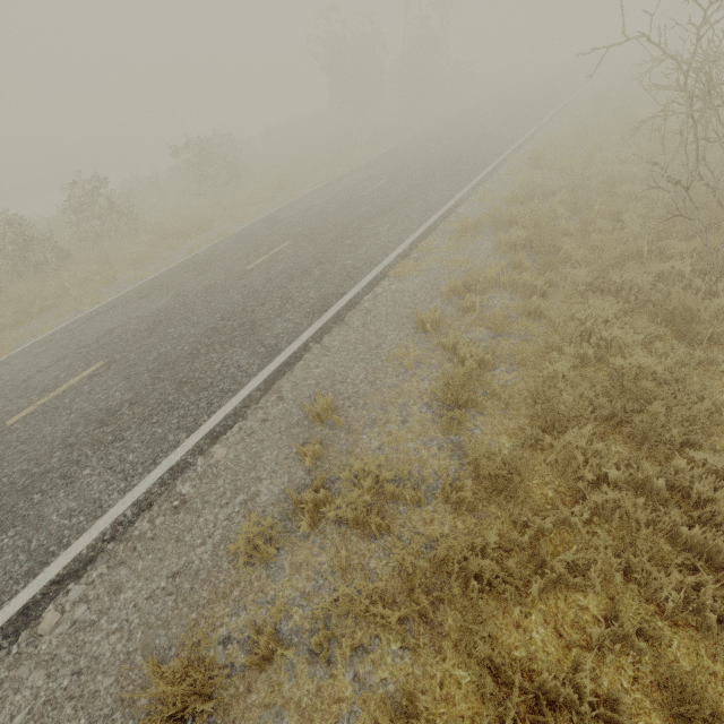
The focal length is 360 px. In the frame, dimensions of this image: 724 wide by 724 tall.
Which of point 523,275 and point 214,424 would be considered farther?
point 523,275

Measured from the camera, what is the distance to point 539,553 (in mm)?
3396

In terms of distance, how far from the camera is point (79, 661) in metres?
3.47

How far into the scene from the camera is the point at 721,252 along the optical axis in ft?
18.8

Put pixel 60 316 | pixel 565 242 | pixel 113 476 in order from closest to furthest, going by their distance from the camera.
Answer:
1. pixel 113 476
2. pixel 565 242
3. pixel 60 316

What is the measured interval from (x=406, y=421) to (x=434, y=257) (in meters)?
4.90

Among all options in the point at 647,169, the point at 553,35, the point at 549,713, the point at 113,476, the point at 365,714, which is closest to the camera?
the point at 549,713

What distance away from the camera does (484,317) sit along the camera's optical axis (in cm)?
643

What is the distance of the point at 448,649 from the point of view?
3113mm

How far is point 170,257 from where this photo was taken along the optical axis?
13.0 meters

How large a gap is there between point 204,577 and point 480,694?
282 centimetres

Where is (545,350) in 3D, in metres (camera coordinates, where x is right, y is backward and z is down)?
(2.88, -5.68, -0.19)

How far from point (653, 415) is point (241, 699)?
4821mm

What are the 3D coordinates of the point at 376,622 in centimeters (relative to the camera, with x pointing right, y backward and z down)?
(13, -327, 236)

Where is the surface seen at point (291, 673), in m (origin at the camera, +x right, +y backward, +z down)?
(-0.60, -3.08, 2.65)

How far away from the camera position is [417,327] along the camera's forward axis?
6418 millimetres

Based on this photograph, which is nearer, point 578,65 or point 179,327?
point 179,327

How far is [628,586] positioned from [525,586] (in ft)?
2.85

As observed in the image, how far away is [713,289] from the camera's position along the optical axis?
573 cm

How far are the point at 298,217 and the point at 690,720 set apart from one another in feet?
43.8

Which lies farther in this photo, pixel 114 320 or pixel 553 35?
pixel 553 35

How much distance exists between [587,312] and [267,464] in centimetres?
525

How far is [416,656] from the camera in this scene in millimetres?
3090
